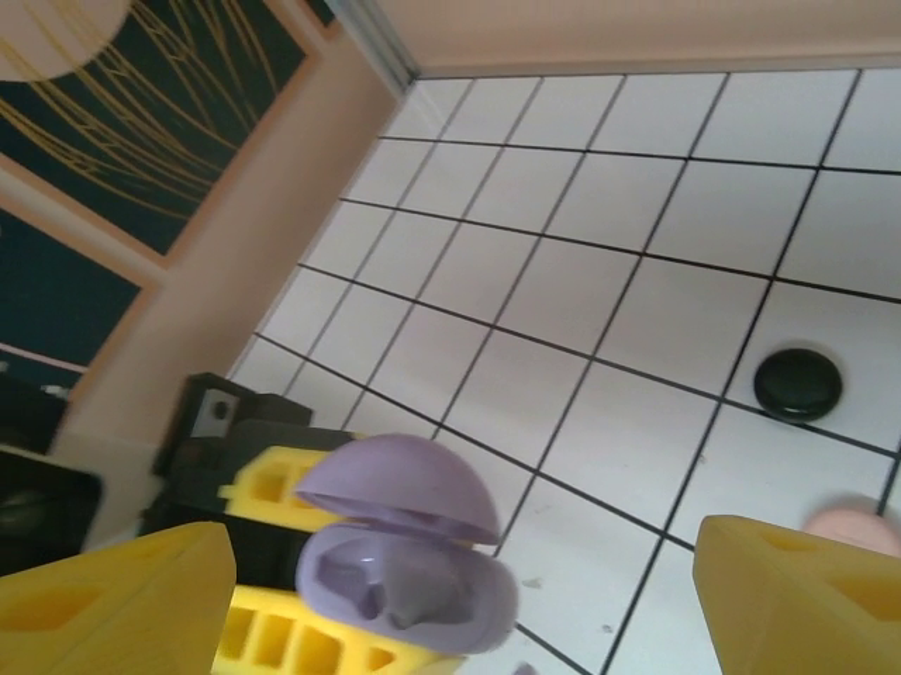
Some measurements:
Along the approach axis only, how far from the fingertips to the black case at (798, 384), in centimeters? about 23.0cm
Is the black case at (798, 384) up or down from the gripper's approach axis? down
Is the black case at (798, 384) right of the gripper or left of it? right
